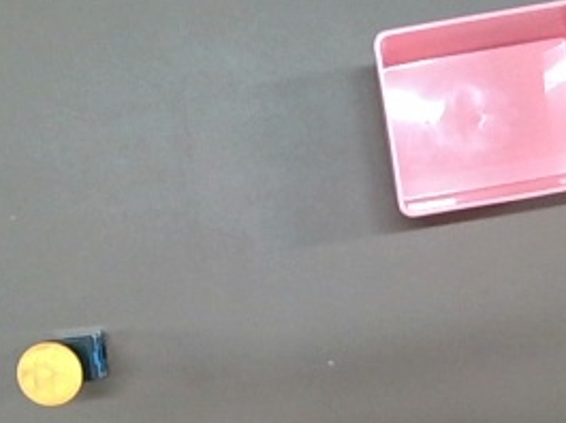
[request] If a lid made to fit the yellow button near (48, 370) were put over the pink bin near (502, 103), would it be too small?
[reply] yes
[request] For the pink bin near (502, 103) to come early in a sideways sweep across the picture, which side should the sweep start on, right or left?
[reply] right
[request] If this photo were cropped to just its right half, would most of the pink bin near (502, 103) survive the crop?
[reply] yes
